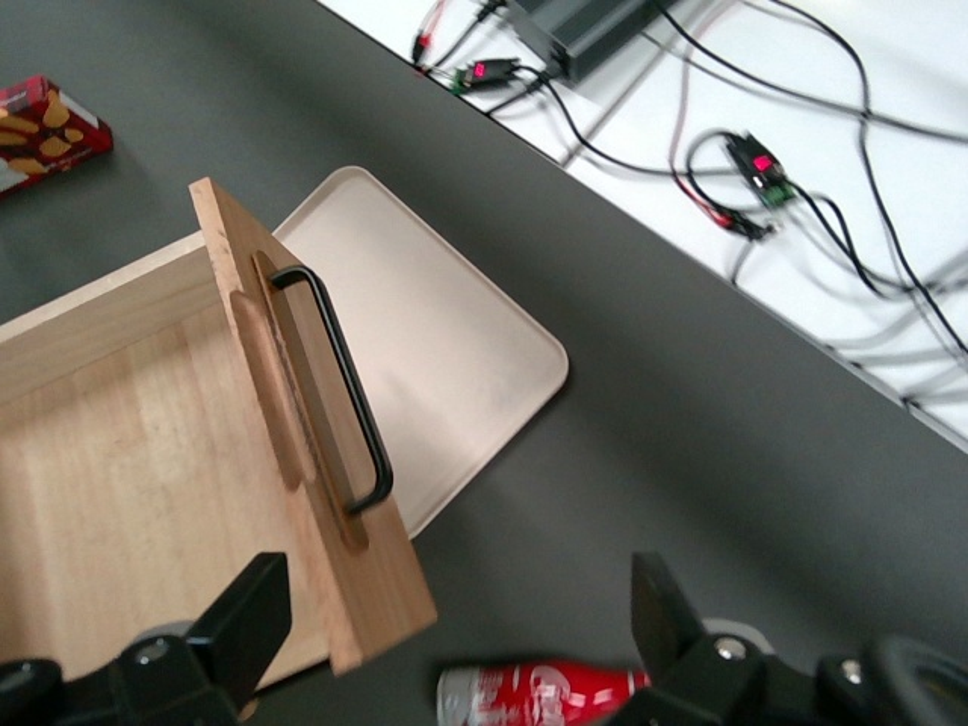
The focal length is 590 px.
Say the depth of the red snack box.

Depth: 0.739 metres.

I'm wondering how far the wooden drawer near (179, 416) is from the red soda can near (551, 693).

About 0.374 metres, straight-line.

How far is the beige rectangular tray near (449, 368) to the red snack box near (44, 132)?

0.618 metres or so.

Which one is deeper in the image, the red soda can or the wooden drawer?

It would be the red soda can.

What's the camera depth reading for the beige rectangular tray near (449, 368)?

Maybe 0.627 metres.

